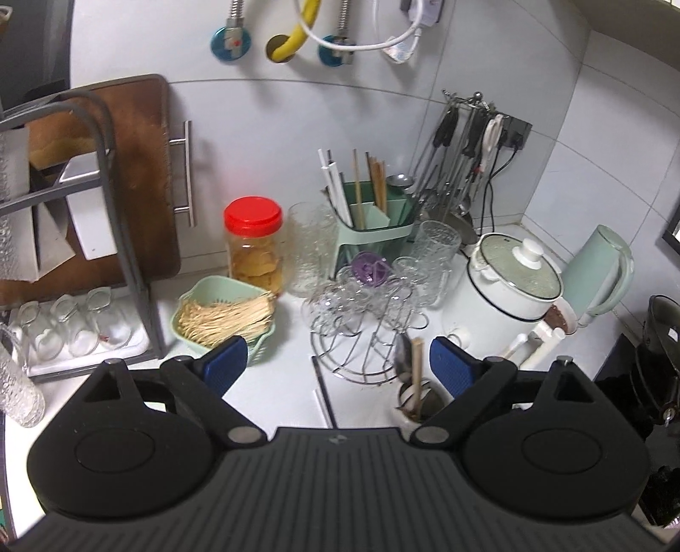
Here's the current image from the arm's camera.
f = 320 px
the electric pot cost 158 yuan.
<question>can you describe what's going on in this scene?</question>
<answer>it's a kitchen counter against a tiled wall, with a basket of noodles, a jar, glass mugs on a wire rack, a utensil holder and a white pot with a glass lid. more utensils hang on the wall and a dark rack stands on the left. the black gripper reaches in from the bottom and isn't holding anything.</answer>
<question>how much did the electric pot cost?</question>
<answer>158 yuan</answer>
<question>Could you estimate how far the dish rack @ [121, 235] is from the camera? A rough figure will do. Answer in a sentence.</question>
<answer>The range from the camera to the dish rack @ [121, 235] is 28 centimetres.</answer>
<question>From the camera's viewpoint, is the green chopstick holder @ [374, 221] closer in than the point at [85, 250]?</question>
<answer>No.</answer>
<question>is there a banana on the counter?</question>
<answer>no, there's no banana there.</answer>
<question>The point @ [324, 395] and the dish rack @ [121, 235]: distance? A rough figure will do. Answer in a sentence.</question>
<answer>The vector from the point @ [324, 395] to the dish rack @ [121, 235] has a length of 34 centimetres.</answer>
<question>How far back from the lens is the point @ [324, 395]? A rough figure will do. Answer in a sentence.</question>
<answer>The point @ [324, 395] lies at roughly 43 centimetres from the camera.</answer>
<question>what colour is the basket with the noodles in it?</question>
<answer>it's light green.</answer>
